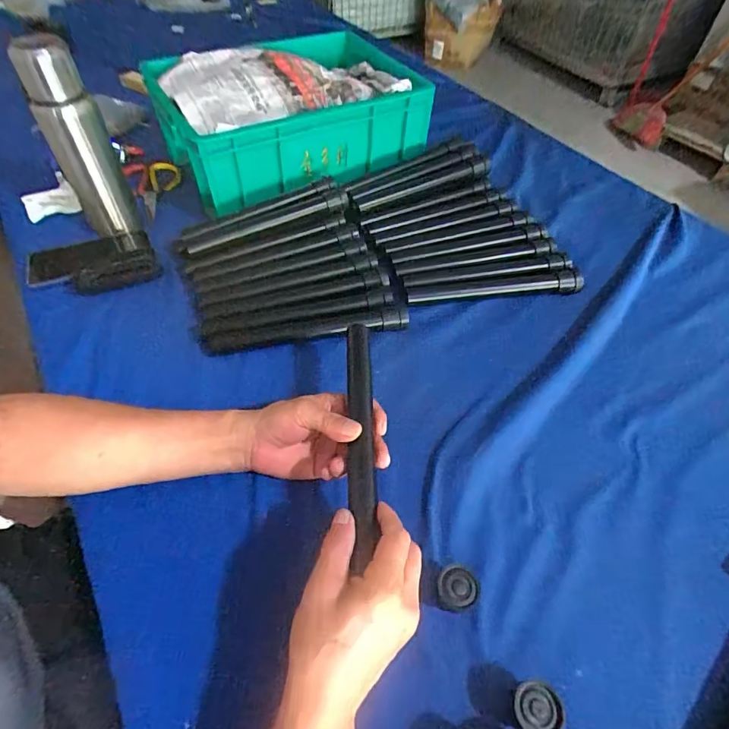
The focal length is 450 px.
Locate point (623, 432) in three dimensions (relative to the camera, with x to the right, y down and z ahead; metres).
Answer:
(0.282, 0.074, 0.487)

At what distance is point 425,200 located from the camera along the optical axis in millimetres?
715

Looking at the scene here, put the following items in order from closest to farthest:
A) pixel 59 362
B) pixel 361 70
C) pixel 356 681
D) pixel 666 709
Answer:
pixel 356 681
pixel 666 709
pixel 59 362
pixel 361 70

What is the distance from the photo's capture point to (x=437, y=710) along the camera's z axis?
340mm

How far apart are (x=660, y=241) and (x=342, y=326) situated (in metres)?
0.53

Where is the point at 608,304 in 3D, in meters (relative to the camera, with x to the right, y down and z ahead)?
(0.330, -0.081, 0.604)

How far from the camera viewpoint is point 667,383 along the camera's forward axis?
20.84 inches

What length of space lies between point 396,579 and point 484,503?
16.3 cm

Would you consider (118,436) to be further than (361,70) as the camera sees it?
No

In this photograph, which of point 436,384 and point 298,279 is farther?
point 298,279

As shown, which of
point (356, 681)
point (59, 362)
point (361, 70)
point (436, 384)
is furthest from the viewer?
point (361, 70)

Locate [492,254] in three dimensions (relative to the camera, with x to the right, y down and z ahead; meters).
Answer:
(0.187, -0.160, 0.652)

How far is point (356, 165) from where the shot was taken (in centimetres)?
72.2

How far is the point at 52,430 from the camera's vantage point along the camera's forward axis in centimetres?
37.9

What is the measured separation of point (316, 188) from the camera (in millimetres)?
663

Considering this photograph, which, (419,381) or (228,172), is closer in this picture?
(419,381)

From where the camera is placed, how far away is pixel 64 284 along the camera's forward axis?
60.0 cm

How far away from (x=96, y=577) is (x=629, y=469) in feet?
1.71

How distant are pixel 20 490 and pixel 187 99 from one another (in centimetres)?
52.4

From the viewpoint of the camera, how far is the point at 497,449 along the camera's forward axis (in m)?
0.47

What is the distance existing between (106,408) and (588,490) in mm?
470

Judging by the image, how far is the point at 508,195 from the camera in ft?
2.40

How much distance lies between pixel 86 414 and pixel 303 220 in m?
0.39
